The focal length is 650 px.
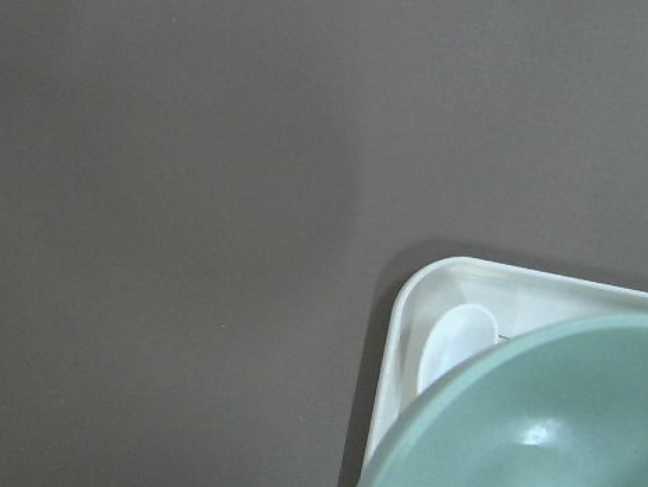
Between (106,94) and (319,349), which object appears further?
(319,349)

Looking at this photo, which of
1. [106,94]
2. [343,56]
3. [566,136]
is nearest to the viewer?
[106,94]

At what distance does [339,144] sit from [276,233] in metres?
0.053

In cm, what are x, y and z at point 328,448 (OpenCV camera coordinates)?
(0.2, 10.2, 32.1)

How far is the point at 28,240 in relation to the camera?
0.285 metres

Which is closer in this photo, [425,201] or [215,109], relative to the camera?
[215,109]

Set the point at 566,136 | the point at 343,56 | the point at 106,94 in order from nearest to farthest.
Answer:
1. the point at 106,94
2. the point at 343,56
3. the point at 566,136

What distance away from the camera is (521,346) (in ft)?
0.608

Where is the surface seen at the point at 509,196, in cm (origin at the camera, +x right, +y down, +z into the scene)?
(9.5, -2.4, 33.8)

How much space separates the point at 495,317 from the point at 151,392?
17.6 centimetres

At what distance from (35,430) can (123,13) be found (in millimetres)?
194

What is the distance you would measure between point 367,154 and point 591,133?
0.123 m

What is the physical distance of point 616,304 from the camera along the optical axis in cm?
35.3

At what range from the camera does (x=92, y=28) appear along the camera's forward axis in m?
0.288

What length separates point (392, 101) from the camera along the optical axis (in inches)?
12.68

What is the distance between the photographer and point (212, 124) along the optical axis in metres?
0.302

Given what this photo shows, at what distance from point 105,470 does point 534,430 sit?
0.199 metres

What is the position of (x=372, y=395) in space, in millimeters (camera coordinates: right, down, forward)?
(24, 76, 325)

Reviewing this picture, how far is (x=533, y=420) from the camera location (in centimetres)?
19.4

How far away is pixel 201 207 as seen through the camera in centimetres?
30.2

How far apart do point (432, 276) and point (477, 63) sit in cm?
11.0

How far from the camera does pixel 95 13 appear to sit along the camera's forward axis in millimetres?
288
